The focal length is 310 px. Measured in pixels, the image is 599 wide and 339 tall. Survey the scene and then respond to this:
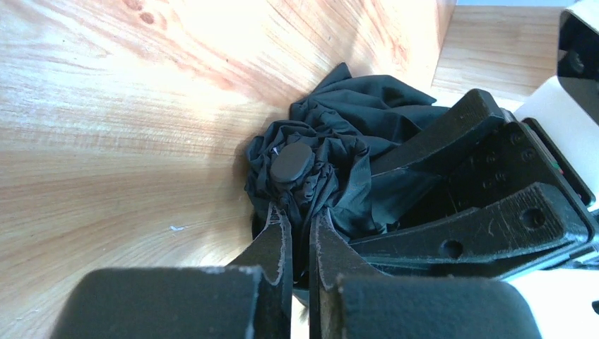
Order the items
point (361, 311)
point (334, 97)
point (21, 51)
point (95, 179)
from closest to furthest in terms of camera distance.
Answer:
point (361, 311), point (21, 51), point (95, 179), point (334, 97)

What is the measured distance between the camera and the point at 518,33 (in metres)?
0.585

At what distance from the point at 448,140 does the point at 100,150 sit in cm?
14.3

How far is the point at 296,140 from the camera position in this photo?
14.7 centimetres

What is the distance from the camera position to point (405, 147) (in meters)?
0.161

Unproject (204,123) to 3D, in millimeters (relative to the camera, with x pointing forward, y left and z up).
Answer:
(119, 39, 19)

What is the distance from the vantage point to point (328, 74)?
20.2 cm

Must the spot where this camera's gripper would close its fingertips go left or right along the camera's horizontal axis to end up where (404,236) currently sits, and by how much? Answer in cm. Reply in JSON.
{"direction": "right", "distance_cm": 4.5}

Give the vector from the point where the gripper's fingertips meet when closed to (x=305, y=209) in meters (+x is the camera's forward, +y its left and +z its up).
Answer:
(-0.024, -0.002, 0.002)

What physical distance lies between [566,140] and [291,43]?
0.442 feet

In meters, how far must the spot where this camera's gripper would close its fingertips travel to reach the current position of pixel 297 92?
0.068

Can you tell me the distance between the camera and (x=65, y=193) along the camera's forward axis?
0.268 ft

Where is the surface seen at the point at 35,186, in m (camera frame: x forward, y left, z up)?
(0.075, 0.067, -0.004)

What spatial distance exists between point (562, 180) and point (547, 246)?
3.3 centimetres

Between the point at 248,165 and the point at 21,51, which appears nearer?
the point at 21,51

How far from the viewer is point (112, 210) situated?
3.72 inches

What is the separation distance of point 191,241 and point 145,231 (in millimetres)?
24

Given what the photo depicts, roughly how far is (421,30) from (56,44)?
17.63 inches

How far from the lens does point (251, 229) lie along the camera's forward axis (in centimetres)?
16.8

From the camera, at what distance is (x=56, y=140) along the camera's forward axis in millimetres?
77

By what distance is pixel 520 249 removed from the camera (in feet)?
0.365

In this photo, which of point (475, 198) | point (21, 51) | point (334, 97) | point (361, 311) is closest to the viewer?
point (361, 311)

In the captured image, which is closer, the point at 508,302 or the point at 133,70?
the point at 508,302

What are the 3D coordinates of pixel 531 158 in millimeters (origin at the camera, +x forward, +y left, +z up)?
(132, -99, 6)

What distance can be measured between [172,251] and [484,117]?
5.83 inches

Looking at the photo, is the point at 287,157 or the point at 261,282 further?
the point at 287,157

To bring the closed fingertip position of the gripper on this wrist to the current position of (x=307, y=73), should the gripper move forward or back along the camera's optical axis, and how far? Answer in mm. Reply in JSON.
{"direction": "forward", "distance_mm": 30}
